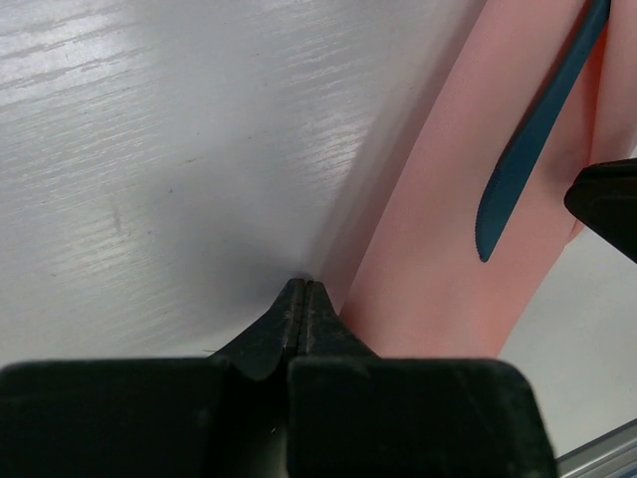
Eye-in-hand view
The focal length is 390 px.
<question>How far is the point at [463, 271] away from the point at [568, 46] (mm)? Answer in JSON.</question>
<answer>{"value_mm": 81}</answer>
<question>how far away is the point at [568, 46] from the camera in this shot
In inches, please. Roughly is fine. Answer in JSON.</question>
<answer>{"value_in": 5}</answer>
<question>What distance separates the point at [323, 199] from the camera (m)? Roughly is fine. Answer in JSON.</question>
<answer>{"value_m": 0.13}</answer>
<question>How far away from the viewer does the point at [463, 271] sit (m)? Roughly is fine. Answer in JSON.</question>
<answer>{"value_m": 0.15}</answer>
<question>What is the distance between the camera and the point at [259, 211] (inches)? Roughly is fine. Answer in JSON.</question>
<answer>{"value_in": 5}</answer>
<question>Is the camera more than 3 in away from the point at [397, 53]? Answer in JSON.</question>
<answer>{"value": true}</answer>
